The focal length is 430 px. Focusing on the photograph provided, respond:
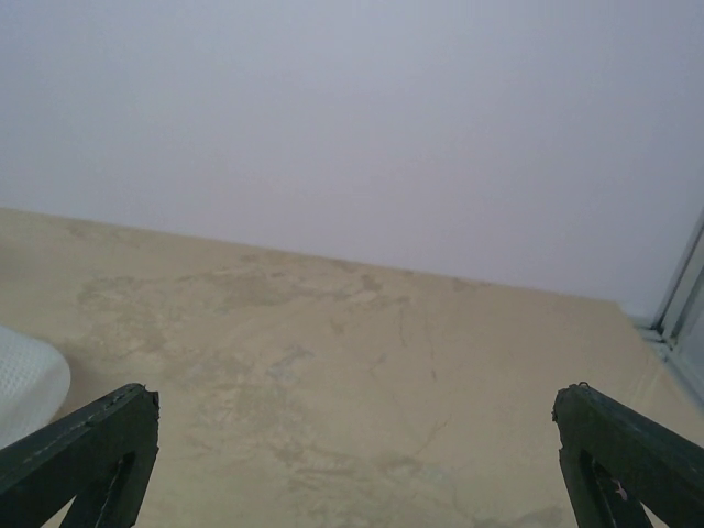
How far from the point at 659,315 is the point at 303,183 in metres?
0.511

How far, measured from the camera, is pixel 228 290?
1.725 feet

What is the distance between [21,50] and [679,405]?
0.899 m

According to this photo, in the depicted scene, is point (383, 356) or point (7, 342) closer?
point (7, 342)

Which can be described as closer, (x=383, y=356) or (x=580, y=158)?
(x=383, y=356)

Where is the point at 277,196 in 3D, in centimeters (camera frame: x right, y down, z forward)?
(-10.6, -9.3, 61.3)

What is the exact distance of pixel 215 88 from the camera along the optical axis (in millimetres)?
565

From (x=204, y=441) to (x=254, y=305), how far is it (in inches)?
7.82

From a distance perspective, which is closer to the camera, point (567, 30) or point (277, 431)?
point (277, 431)

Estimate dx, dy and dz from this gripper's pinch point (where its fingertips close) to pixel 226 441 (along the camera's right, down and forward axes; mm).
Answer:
(-95, 101, 225)

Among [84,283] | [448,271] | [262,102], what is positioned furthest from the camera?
[448,271]

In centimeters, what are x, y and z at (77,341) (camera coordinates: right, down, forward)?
(-26.6, 7.7, 41.2)

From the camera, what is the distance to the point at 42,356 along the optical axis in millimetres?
290

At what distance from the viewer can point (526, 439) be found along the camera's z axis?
0.347 metres

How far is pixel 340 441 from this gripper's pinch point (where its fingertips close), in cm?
25.7

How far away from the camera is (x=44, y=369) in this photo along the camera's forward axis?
286 mm

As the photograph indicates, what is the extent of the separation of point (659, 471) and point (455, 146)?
1.681ft

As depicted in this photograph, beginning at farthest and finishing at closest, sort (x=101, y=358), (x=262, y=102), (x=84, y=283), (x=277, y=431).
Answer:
(x=262, y=102) > (x=84, y=283) > (x=101, y=358) > (x=277, y=431)

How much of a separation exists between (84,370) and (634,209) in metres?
0.625

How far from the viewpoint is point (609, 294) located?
0.579 meters

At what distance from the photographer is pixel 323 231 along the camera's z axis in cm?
62.3

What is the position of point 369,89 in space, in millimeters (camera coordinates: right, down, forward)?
(21, -211, 528)

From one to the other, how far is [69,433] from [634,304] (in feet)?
2.182

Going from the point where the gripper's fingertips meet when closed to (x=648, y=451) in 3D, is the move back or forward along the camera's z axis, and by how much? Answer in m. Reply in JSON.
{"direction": "back", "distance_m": 0.031}

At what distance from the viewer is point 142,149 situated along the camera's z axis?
0.622m

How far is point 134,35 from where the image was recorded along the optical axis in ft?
1.820

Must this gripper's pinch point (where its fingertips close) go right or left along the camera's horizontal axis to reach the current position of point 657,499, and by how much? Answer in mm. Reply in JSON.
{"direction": "right", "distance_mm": 45}
